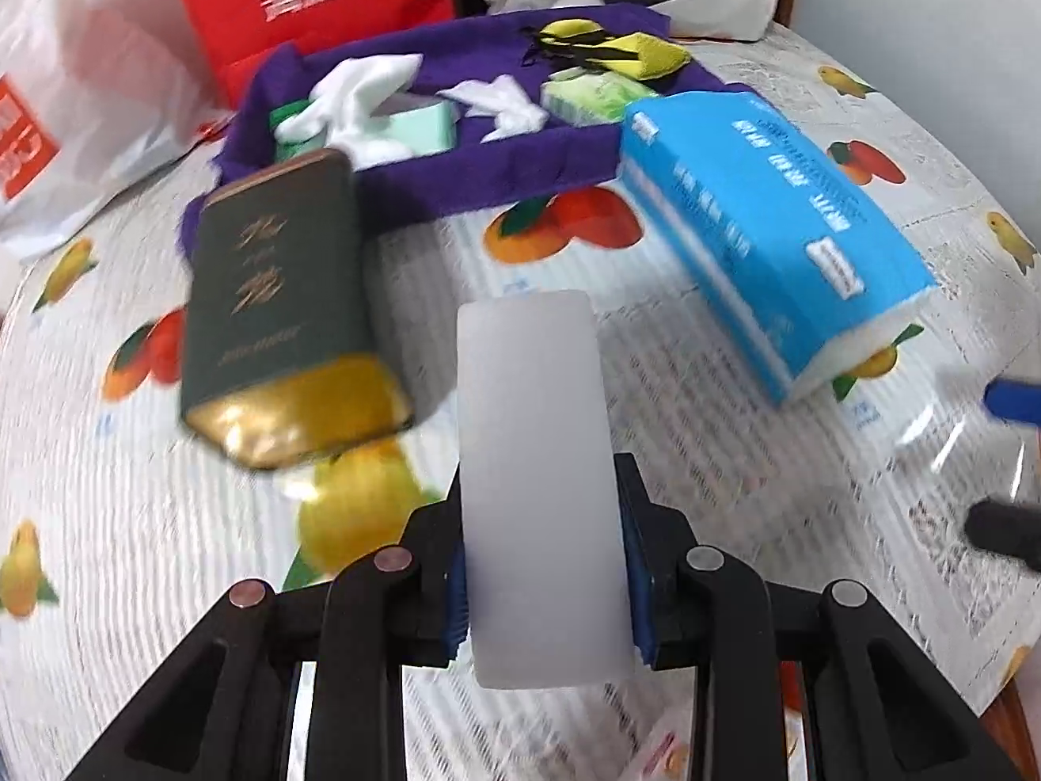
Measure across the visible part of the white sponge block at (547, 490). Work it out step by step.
Actual span ≈ 2.9 cm
Opposite edges: (460, 498), (615, 484)
Span in the image = √((615 − 460)² + (498 − 484)²) = 156 px
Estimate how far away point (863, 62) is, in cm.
48.5
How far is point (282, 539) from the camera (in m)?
0.16
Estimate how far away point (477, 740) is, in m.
0.12
